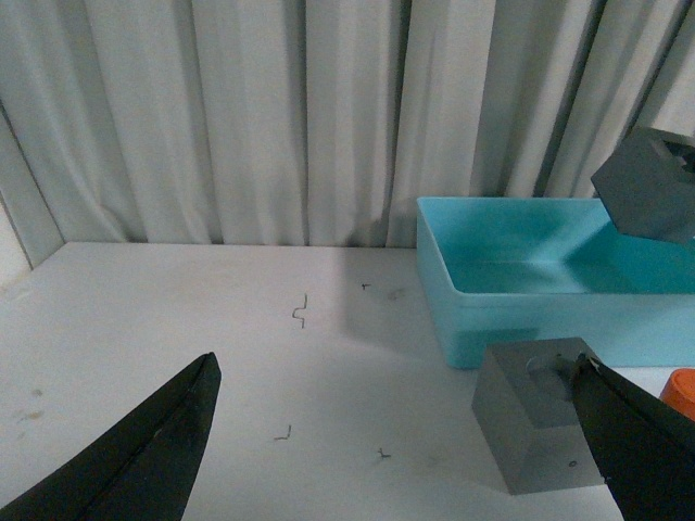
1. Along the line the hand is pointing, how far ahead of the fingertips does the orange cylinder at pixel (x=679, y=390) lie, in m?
About 0.160 m.
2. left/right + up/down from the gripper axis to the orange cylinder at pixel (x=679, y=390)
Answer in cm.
The gripper should go 24.6 cm to the right and 17.7 cm down.
